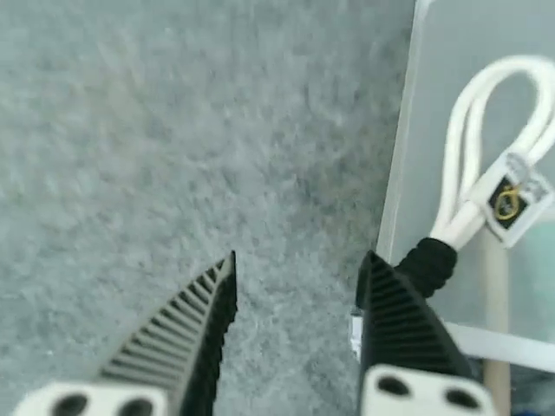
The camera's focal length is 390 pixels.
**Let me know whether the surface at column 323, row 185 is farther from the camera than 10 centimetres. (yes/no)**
Yes.

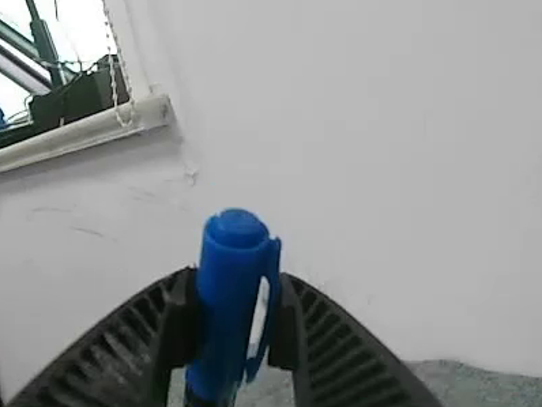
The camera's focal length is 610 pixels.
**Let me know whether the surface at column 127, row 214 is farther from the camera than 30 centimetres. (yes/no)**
Yes.

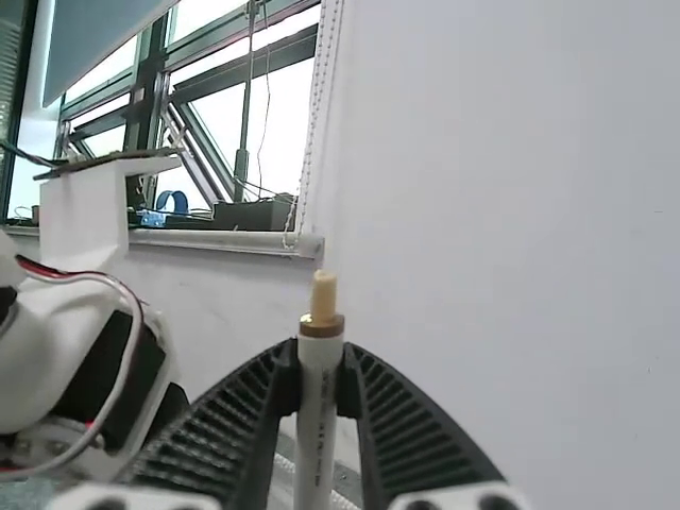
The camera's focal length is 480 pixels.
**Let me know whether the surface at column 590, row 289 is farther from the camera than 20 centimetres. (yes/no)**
Yes.

